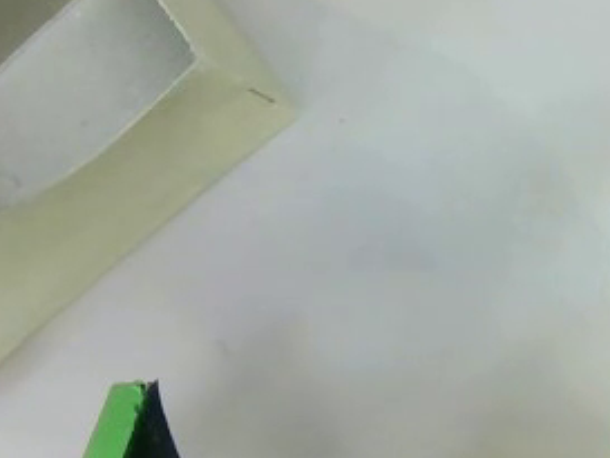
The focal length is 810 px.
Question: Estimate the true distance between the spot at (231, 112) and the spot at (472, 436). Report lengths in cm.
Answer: Around 11.8 centimetres, point to point.

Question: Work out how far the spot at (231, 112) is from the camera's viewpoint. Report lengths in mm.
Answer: Maybe 204 millimetres.

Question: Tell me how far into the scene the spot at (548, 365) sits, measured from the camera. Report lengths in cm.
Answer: I'd estimate 22.9 centimetres.

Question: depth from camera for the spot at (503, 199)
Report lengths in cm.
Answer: The depth is 23.2 centimetres.

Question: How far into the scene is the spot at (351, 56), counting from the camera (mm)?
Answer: Maybe 244 millimetres.

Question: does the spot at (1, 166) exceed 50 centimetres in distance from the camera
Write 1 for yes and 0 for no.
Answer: 0

